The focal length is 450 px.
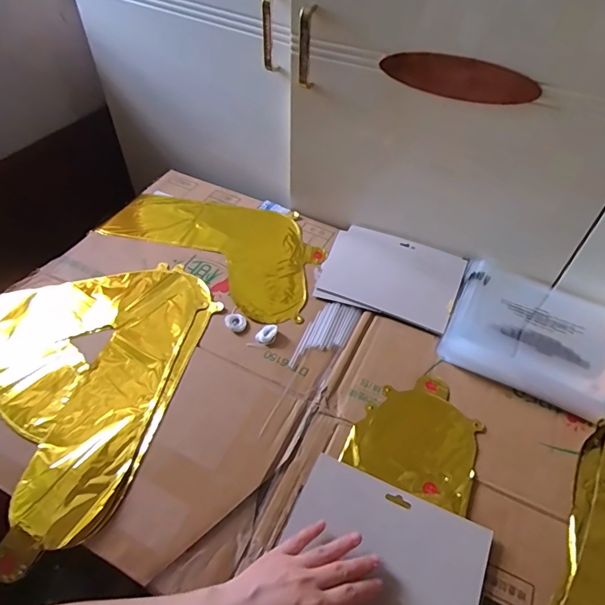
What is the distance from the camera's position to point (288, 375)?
598 mm

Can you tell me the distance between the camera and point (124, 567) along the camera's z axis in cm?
45.6

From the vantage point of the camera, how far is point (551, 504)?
0.495 m

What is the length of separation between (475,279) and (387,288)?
0.138 metres

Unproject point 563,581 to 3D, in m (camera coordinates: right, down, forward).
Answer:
(0.261, 0.279, 0.450)

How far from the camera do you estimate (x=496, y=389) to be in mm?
599

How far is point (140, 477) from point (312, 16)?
608 millimetres

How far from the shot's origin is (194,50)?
1139 millimetres

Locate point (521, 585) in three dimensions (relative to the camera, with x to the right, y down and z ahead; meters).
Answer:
(0.219, 0.283, 0.450)

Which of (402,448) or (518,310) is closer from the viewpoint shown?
(402,448)

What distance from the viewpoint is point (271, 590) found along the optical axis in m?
0.391

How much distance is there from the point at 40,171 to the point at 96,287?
598 mm

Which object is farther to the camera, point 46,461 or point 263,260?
point 263,260

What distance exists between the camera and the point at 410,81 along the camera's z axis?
23.51 inches

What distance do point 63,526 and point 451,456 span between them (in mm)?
431

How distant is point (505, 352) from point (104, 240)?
0.665 meters

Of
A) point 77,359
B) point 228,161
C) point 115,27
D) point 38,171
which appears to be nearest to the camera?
point 77,359

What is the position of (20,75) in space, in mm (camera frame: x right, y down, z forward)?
(-674, -542, 1075)

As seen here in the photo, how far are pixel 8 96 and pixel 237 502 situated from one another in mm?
1122

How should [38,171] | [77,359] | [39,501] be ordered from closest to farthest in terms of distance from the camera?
[39,501] → [77,359] → [38,171]

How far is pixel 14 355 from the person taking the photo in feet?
1.986

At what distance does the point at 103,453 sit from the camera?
1.694 ft

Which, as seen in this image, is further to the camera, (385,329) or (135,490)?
(385,329)
